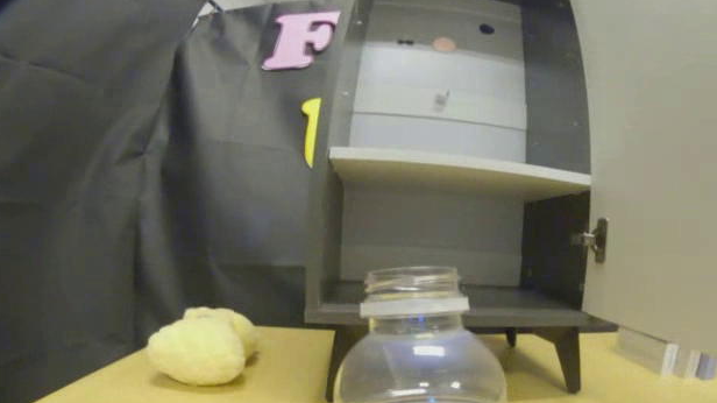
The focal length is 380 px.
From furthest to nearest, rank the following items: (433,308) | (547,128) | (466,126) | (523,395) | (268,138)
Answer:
(268,138) → (466,126) → (547,128) → (523,395) → (433,308)

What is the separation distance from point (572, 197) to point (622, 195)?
4.99 inches

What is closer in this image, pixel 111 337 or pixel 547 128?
pixel 547 128

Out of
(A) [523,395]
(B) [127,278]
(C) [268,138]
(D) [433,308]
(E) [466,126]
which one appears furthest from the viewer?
(C) [268,138]

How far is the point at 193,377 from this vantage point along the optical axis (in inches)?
17.40

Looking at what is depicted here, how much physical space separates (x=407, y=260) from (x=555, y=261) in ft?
0.899

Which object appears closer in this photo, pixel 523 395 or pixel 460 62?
pixel 523 395

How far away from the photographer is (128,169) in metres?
1.001

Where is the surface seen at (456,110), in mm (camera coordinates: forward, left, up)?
(768, -201, 232)

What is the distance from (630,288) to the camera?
1.077ft

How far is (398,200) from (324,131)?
0.274 metres

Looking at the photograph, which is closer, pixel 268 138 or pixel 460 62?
pixel 460 62

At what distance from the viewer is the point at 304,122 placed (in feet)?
3.901

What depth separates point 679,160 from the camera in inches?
10.99

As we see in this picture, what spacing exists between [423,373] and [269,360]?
22.95 inches

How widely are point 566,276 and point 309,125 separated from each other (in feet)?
3.074

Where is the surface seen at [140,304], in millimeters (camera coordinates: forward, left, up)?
(964, 683, -303)

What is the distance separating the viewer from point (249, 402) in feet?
1.343

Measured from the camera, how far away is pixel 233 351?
47.3 centimetres

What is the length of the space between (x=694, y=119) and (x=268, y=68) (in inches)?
51.09

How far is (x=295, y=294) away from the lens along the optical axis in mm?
1020

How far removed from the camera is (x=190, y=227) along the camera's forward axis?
1.060m

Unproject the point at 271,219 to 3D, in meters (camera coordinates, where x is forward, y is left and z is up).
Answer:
(1.077, 0.255, -0.052)
